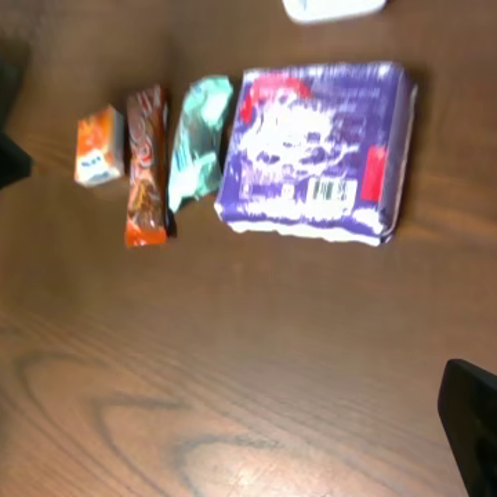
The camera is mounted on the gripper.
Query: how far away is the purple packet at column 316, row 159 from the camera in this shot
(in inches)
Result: 12.4 in
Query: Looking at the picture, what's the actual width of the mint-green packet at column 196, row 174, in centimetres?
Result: 3.9 cm
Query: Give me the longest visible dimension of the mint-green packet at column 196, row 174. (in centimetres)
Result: 10.9 cm
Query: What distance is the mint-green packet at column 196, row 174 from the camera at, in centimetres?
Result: 38.2 cm
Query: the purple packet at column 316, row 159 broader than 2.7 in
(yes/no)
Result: yes
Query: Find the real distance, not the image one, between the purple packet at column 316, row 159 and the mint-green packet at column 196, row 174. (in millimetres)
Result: 109 mm
